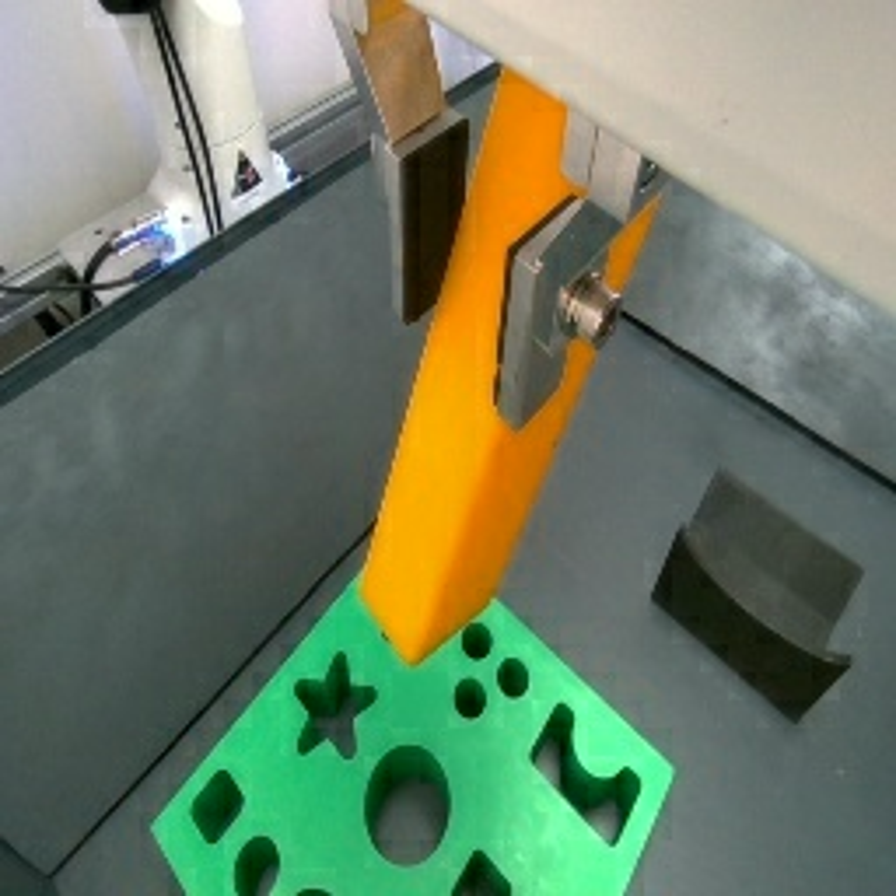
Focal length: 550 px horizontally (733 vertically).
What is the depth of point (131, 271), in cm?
59.5
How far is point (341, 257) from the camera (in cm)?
47.9
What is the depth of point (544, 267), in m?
0.11
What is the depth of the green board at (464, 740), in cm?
35.6
